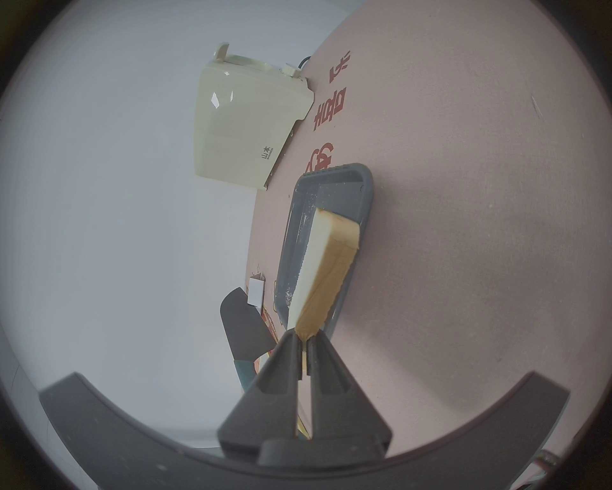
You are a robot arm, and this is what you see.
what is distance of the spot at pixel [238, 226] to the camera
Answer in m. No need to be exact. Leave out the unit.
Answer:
0.46
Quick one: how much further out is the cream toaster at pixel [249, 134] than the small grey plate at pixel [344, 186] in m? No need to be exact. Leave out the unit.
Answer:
0.10
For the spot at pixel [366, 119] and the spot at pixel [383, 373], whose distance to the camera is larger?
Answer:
spot at pixel [366, 119]
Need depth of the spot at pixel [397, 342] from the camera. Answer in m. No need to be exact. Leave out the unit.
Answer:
0.07
